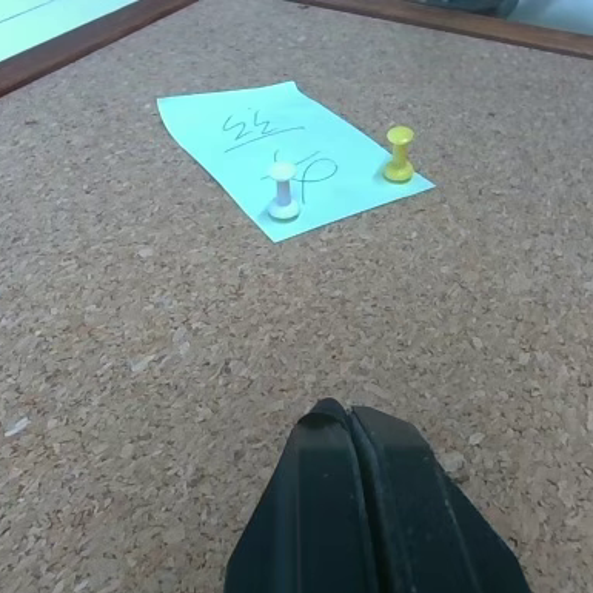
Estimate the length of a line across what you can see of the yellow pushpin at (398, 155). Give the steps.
Actual size ≈ 1.5 cm
Edge pixels: (398, 125), (398, 182)
Apparent size = 182 − 125 = 57 px
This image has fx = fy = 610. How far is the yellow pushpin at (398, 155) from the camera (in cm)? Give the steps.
Depth = focal length × actual size ÷ apparent size = 610 × 1.5 ÷ 57 = 16.1 cm
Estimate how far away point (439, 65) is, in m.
0.215
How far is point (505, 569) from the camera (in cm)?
6.6
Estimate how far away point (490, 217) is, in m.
0.151
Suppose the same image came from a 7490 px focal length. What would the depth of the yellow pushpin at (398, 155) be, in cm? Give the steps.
Depth = focal length × actual size ÷ apparent size = 7490 × 1.5 ÷ 57 = 197.1 cm
